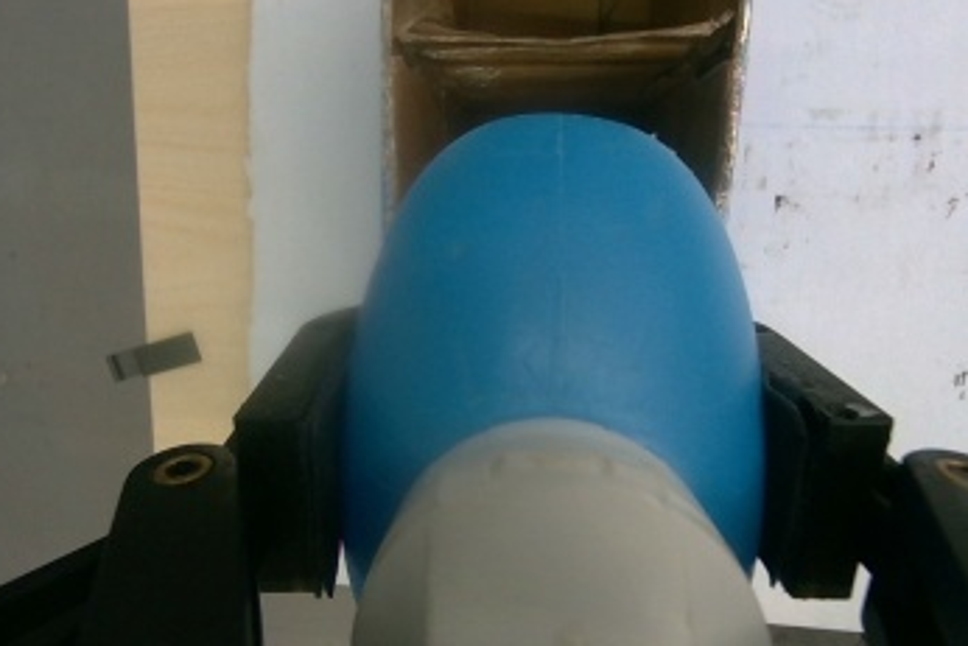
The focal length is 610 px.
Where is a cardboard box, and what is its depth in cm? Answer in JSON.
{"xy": [608, 46], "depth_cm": 19.2}
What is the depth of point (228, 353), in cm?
39.8
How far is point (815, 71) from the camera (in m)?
0.321
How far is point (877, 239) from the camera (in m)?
0.332
